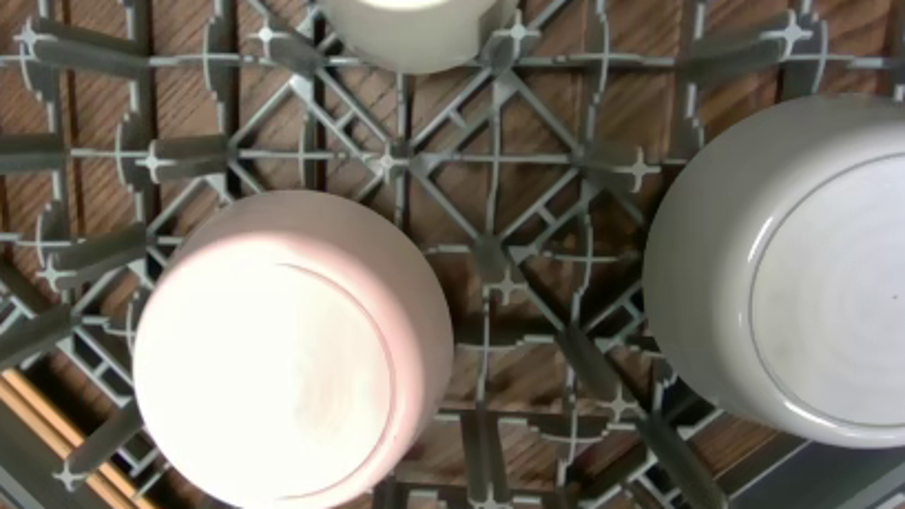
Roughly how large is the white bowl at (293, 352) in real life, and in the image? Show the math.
Actual span: about 11.3 cm
Opposite edges: (194, 481), (388, 222)
Span in the image = sqrt((388 - 194)^2 + (481 - 222)^2) = 324 px
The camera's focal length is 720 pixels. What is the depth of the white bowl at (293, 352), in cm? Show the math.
Distance = focal length * actual span / span in the image = 720 * 11.3 / 324 = 25.1 cm
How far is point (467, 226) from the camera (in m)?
0.30
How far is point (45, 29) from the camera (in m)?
0.22
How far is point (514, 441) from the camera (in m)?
0.33
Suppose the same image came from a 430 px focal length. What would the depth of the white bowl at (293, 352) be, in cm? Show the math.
Distance = focal length * actual span / span in the image = 430 * 11.3 / 324 = 15.0 cm
